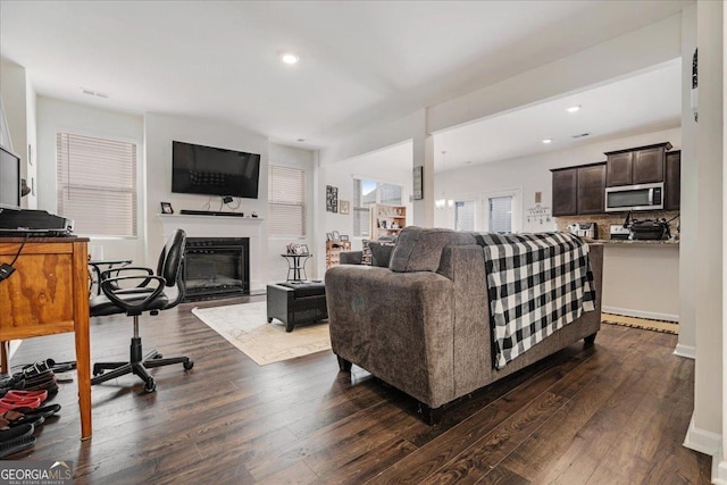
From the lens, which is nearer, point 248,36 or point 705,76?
point 705,76

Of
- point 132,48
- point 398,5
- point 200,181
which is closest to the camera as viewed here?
point 398,5

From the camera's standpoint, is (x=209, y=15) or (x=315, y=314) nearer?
(x=209, y=15)

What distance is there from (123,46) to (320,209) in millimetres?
4128

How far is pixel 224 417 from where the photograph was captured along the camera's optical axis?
176 cm

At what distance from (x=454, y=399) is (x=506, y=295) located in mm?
636

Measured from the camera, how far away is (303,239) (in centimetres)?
688

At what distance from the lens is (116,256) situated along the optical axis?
16.0ft

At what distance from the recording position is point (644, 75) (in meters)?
3.55

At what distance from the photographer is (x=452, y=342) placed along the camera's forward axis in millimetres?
1691

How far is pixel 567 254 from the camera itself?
98.3 inches

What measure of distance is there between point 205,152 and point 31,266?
4311 millimetres

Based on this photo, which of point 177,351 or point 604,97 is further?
point 604,97

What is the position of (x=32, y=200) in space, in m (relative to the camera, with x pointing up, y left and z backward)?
(0.48, 3.76, -3.83)

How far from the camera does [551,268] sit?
232 cm

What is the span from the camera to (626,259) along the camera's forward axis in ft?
14.3

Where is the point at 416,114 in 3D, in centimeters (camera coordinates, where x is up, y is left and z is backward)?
(181, -74, -475)

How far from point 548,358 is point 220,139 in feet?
17.9

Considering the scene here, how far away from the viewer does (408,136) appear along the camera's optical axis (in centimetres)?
490

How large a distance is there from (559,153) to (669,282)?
133 inches

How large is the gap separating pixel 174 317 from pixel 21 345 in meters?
1.27

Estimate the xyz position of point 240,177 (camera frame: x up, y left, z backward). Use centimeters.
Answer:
(109, 207, -567)

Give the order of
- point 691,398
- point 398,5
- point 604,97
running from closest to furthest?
point 691,398
point 398,5
point 604,97
